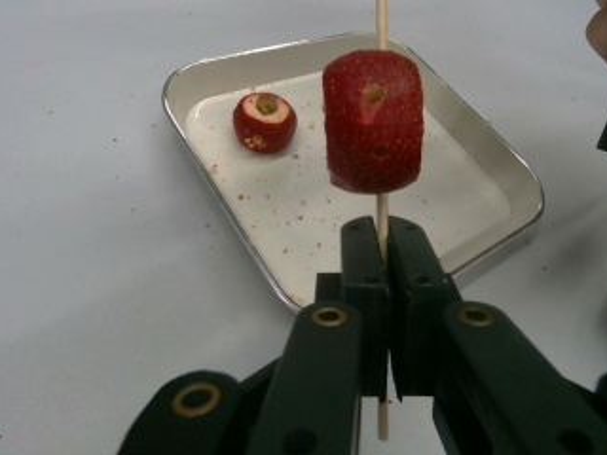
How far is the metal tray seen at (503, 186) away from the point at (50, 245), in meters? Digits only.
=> 0.21
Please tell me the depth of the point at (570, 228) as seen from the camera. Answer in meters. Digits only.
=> 0.21
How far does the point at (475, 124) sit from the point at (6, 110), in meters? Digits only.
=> 0.23
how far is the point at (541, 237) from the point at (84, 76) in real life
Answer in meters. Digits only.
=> 0.25
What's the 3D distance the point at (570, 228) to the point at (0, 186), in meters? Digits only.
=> 0.27
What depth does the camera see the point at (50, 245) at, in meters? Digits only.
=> 0.16
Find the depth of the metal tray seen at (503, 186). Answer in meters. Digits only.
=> 0.21
